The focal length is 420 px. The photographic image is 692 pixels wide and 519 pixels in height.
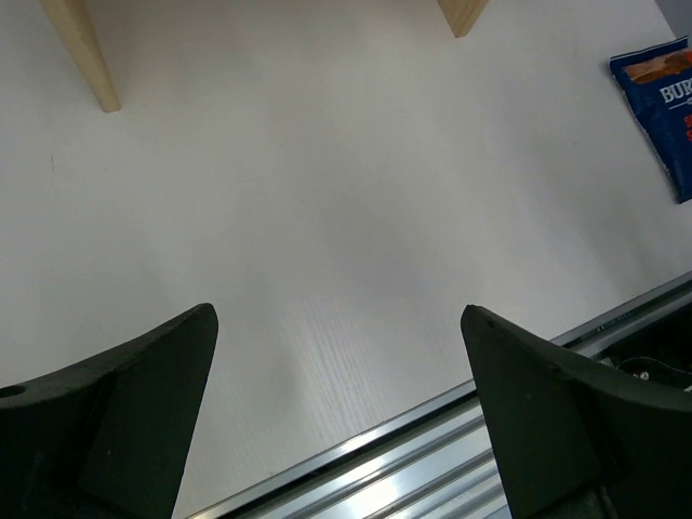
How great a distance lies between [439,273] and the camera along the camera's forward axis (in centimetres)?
41.4

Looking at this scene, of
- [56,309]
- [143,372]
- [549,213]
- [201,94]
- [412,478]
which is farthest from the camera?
[549,213]

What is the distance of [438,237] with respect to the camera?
42.3 centimetres

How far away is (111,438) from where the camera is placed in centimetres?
8.3

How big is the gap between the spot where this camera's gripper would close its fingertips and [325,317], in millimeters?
234

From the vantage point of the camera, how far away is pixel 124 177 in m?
0.372

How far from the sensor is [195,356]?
5.07 inches

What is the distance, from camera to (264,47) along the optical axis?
1.417ft

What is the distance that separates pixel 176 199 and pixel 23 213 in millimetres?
122

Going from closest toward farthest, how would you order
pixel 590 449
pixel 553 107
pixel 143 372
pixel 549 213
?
pixel 590 449 < pixel 143 372 < pixel 549 213 < pixel 553 107

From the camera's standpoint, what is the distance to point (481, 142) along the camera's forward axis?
461 mm

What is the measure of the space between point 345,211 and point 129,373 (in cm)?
33.1

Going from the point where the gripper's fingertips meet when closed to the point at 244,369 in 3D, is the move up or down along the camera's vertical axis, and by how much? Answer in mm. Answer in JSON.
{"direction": "down", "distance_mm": 70}

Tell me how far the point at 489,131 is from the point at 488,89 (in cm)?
5.5

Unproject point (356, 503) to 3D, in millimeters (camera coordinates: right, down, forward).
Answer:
(7, 200, 349)

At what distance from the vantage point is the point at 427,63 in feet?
1.544

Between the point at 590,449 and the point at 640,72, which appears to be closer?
the point at 590,449

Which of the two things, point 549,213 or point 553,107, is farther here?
point 553,107

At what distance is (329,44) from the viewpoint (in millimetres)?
449

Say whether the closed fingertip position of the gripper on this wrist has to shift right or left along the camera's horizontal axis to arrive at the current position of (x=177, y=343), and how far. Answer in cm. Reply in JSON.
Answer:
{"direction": "left", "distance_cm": 4.5}

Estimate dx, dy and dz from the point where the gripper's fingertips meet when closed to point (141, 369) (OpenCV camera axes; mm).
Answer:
(-45, 5, -55)

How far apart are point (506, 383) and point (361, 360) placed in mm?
273

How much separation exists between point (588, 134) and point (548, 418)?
1.671 feet

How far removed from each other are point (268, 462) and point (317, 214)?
22.0 centimetres

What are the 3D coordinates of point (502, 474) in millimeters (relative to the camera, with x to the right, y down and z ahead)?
(43, 59, 116)

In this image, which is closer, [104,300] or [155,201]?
[104,300]

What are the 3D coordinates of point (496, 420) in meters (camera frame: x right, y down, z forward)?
(0.043, 0.045, 0.120)
